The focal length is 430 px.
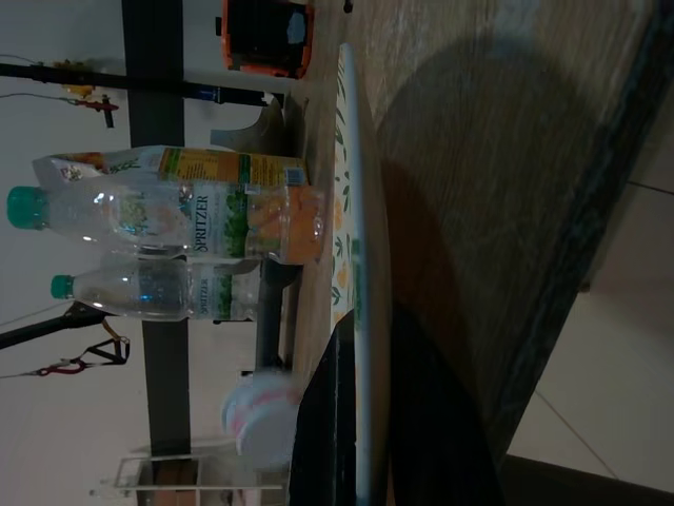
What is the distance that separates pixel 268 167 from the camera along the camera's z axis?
364 mm

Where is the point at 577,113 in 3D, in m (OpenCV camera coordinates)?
(0.042, -0.024, 0.076)

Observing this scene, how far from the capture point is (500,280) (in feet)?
0.303

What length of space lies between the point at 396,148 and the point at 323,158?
158mm

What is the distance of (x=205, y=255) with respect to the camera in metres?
0.295

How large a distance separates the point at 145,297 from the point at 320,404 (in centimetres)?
46.2

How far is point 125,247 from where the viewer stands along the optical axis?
29.2cm

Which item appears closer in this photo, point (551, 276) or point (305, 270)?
point (551, 276)

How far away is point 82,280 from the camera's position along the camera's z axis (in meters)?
0.464

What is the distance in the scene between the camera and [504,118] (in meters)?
0.095

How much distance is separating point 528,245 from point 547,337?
19mm

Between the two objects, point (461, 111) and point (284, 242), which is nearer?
point (461, 111)

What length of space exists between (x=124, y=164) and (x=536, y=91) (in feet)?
1.070

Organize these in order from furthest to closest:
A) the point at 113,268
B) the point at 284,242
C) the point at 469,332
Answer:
the point at 113,268
the point at 284,242
the point at 469,332

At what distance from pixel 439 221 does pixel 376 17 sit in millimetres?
126

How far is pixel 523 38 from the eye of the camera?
0.296 ft

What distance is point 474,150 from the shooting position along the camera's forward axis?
107 millimetres

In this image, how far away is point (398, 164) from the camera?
16.1 cm

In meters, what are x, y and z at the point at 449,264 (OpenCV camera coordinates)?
(0.030, 0.004, 0.116)

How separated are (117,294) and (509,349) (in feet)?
1.559

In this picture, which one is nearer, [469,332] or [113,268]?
[469,332]

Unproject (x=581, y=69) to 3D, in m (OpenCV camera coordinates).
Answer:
(0.043, -0.032, 0.075)

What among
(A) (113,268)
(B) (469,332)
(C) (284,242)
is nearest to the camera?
(B) (469,332)
